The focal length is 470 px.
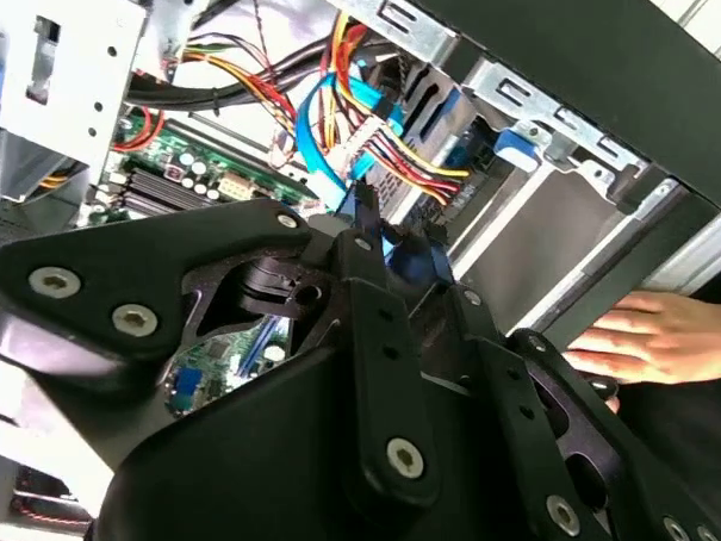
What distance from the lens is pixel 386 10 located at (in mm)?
139

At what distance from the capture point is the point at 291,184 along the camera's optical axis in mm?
344

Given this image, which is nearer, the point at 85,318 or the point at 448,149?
the point at 85,318

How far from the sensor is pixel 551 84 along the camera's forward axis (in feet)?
0.49

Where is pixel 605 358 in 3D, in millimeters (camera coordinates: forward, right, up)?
(438, 230, -82)

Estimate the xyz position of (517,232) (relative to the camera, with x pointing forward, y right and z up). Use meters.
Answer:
(0.289, 0.097, 0.023)

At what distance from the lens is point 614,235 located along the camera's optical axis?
7.74 inches

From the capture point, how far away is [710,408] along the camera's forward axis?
496 millimetres

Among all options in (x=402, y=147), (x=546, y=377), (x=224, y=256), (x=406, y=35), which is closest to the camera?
(x=224, y=256)

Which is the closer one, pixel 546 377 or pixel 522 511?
pixel 522 511

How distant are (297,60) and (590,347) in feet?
1.22

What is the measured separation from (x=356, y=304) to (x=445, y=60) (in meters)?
0.10

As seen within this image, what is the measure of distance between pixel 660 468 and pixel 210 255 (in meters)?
0.10

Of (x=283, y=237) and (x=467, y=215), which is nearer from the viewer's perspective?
(x=283, y=237)

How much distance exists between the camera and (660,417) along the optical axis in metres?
0.53

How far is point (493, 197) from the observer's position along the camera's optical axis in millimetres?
200

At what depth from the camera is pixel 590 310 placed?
0.21 m

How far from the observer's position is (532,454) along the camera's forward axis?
76 millimetres

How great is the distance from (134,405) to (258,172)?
285mm

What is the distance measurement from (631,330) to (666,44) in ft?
1.13

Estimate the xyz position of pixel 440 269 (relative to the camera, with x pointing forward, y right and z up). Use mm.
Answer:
(133, 22, 0)

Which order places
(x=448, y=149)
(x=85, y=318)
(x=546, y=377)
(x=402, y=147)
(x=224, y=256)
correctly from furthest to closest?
(x=448, y=149) > (x=402, y=147) > (x=546, y=377) > (x=224, y=256) > (x=85, y=318)

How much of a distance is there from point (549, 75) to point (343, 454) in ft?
0.45
